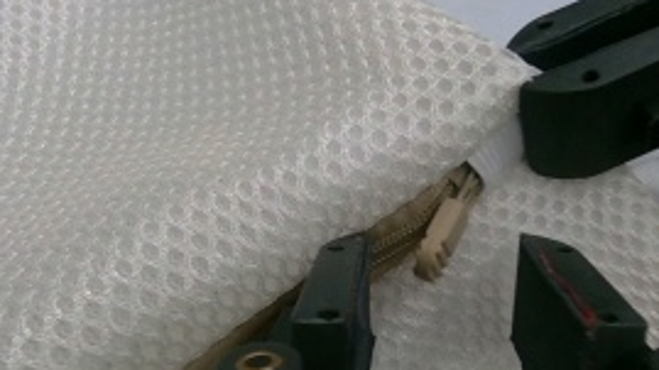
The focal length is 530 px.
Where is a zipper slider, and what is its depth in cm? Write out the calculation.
Pixel: (437, 246)
Opposite edges: (421, 278), (473, 173)
Span in the image = sqrt((473 - 421)**2 + (278 - 173)**2) = 117 px
True span ~ 2.5 cm
Distance from the camera = focal length * true span / span in the image = 530 * 2.5 / 117 = 11.3 cm
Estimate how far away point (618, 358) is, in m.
0.07
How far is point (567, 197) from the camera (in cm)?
11.8
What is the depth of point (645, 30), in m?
0.12
